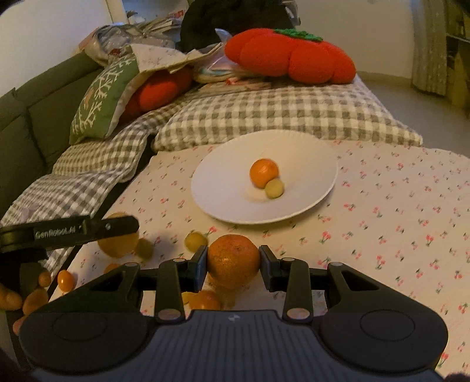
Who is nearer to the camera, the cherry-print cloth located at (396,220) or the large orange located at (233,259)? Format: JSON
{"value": "large orange"}
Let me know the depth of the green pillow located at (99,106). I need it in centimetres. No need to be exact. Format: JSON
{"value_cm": 48}
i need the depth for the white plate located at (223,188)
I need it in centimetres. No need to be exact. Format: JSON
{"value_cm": 33}
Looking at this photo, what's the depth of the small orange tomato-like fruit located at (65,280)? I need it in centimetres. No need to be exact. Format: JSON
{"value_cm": 26}
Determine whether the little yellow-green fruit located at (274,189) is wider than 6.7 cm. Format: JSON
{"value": false}
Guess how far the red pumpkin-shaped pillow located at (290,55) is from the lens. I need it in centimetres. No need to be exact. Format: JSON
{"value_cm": 41}
